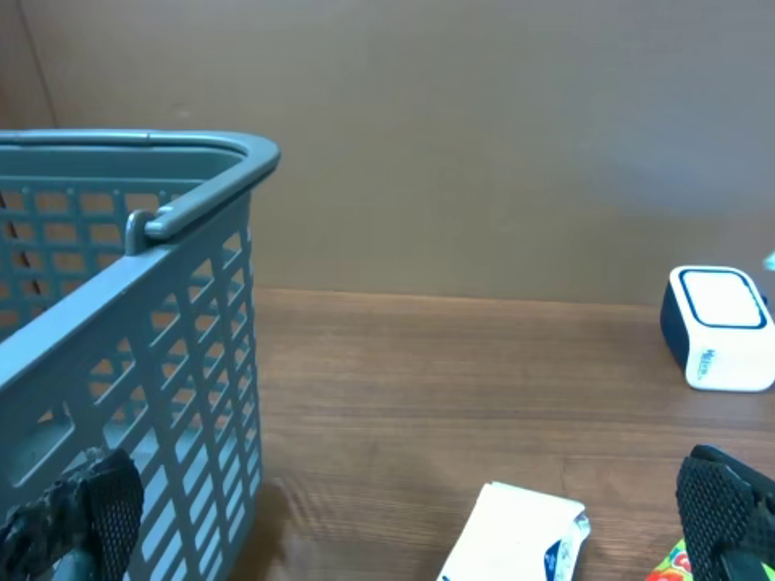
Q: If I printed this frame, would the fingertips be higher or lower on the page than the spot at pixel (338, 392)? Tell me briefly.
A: The fingertips are lower in the frame.
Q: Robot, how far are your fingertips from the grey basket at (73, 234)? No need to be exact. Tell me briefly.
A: roughly 39 cm
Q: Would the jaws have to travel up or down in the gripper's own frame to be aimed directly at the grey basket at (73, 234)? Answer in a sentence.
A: It's down in the gripper's frame.
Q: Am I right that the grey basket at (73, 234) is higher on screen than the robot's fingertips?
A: Yes.
